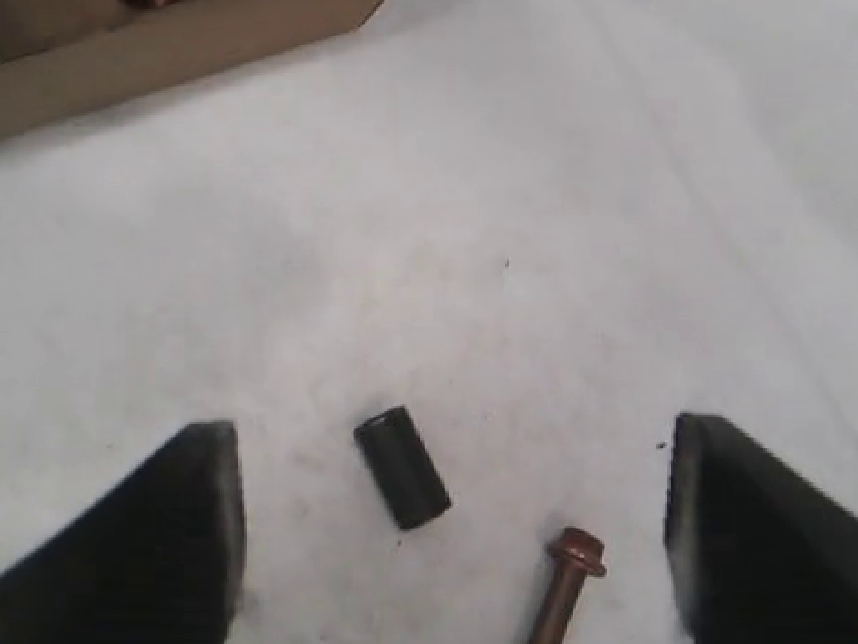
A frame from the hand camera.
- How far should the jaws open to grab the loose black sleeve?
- 0.017 m
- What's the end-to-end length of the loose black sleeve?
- 0.035 m
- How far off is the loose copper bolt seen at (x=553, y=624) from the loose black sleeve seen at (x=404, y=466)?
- 0.071 m
